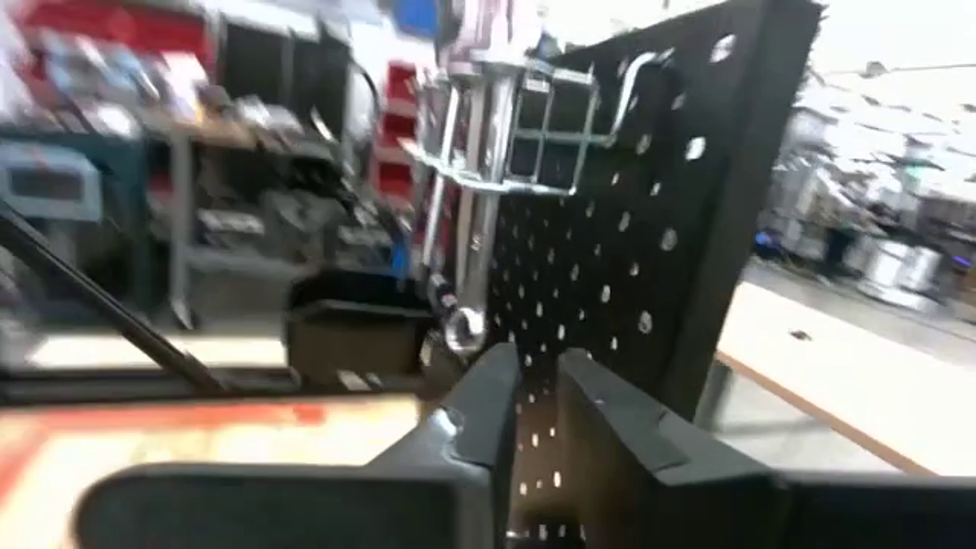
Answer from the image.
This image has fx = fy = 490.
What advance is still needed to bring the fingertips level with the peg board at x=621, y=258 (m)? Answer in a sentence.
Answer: The approach depth from the fingertips to the peg board at x=621, y=258 is about 0.056 m.
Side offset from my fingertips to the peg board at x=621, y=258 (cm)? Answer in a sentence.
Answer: Laterally, the peg board at x=621, y=258 lies away from the gripper tips by 3.2 cm to the right.
